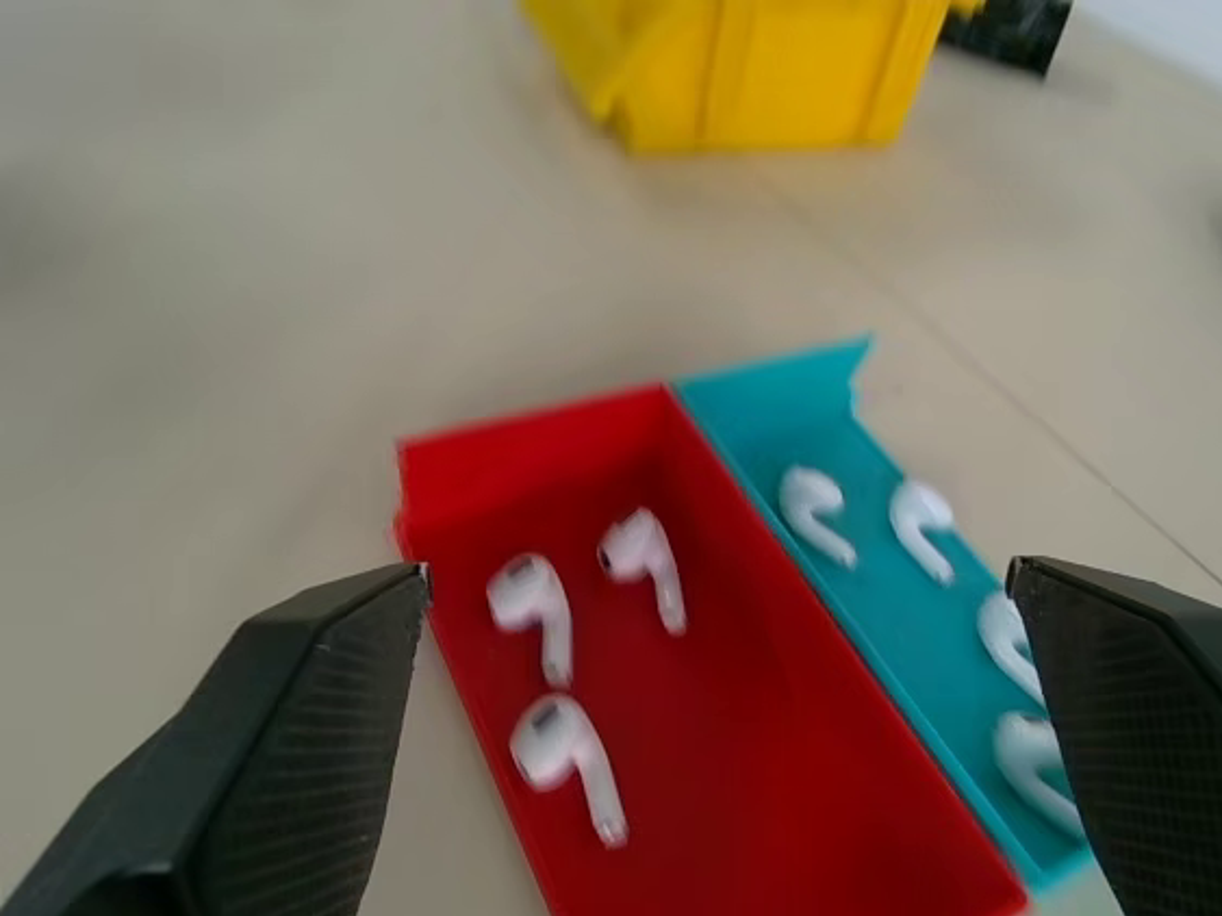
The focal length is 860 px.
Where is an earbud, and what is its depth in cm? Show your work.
Position in the image: (524, 591)
Endpoints: (509, 563), (568, 681)
Size in pixels = √((568 − 509)² + (681 − 563)²) = 132 px
Actual size ≈ 3.8 cm
Distance from the camera = focal length × actual size / size in pixels = 860 × 3.8 / 132 = 24.8 cm
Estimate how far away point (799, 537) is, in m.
0.274
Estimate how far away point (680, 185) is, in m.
0.428
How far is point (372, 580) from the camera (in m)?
0.095
